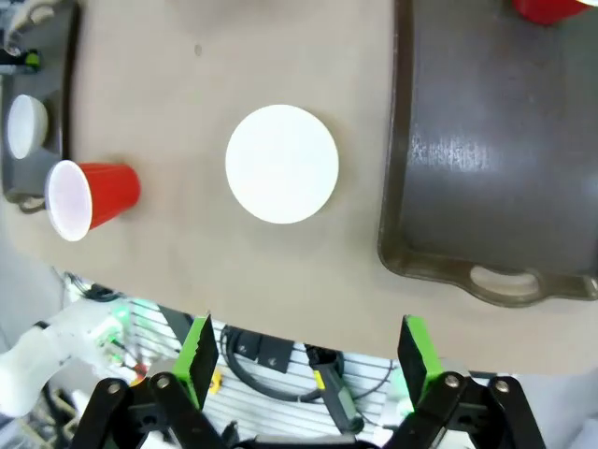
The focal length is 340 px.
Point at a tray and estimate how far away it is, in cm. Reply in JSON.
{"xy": [486, 187], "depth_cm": 30.3}
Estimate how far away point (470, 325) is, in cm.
34.6
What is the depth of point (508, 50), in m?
0.26
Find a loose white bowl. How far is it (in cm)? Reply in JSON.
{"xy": [281, 164], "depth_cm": 31.4}
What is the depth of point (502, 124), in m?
0.28
